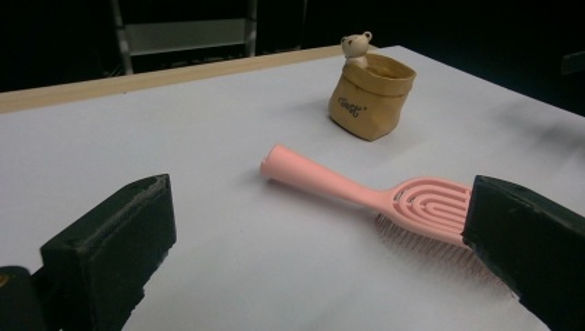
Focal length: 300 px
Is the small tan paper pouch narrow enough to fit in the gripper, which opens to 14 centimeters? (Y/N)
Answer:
Y
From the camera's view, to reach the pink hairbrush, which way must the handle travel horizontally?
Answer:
right
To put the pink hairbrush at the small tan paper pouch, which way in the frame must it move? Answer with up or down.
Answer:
up
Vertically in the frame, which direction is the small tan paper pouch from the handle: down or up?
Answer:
up
